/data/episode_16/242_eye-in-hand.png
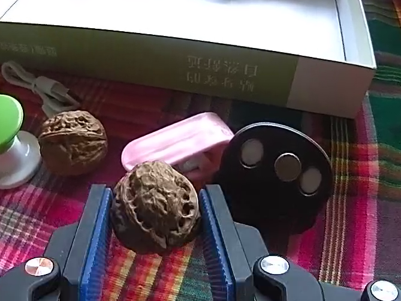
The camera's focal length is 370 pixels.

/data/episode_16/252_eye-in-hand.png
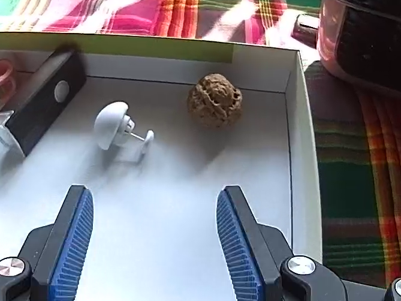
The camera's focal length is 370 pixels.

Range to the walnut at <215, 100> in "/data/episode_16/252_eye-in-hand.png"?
18.8 centimetres
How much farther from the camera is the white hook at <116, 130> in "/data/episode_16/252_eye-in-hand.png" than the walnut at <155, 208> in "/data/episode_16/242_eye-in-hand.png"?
7.9 centimetres
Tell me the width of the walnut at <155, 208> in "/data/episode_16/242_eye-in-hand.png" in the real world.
2.8 centimetres
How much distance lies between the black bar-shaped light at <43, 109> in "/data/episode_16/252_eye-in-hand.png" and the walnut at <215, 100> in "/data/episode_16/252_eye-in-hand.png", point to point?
9.5 centimetres
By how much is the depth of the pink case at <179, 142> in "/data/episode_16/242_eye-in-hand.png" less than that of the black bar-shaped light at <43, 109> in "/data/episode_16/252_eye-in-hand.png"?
5.9 centimetres
